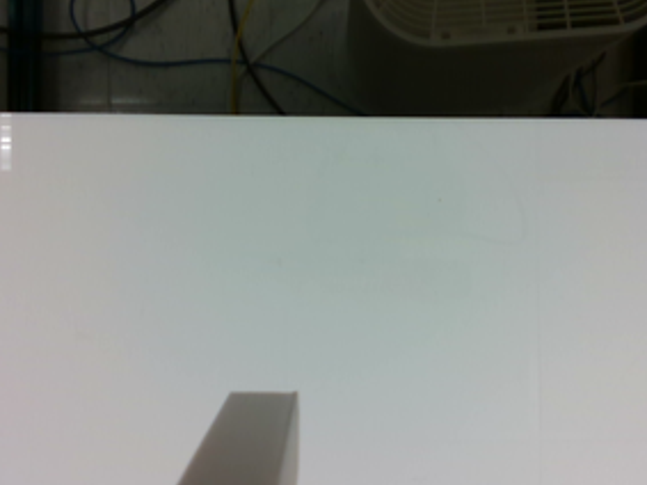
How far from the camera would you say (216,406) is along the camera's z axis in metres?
0.345

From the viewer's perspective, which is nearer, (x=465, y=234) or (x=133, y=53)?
(x=465, y=234)

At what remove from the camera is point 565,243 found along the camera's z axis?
0.342 meters

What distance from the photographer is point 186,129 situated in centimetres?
34.2

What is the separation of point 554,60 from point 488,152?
2.163ft

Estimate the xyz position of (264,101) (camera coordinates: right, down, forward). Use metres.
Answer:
(-0.110, -0.260, 1.295)

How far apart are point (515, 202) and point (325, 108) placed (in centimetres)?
98.2

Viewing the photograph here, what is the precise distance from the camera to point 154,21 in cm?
128.6

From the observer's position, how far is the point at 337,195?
1.122 feet

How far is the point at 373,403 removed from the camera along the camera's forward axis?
0.344 meters

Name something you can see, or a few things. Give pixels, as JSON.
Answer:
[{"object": "white wire basket", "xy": [515, 1]}]

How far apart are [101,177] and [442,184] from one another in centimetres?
16.6

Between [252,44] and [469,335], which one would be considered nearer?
[469,335]

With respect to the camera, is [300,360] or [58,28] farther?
[58,28]

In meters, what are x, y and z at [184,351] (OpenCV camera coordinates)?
(-0.068, 0.053, 0.344)

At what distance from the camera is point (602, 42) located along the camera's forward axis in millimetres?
868

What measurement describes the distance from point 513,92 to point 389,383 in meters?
0.850

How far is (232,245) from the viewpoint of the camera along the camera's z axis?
343mm
